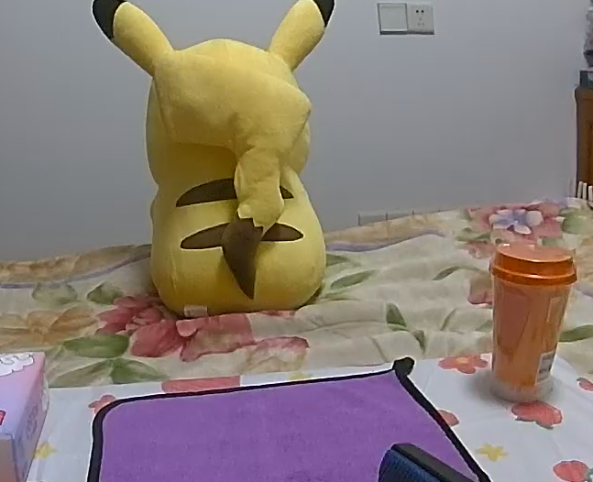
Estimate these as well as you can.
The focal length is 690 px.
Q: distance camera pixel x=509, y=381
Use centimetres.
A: about 61.8 cm
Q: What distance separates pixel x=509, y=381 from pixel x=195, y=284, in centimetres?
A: about 42.4 cm
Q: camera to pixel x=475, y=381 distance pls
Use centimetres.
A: about 66.1 cm
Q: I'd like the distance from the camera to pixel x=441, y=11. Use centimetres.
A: about 195.3 cm
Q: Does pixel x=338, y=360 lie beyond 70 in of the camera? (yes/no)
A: no
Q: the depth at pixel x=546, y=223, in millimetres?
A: about 1233 mm
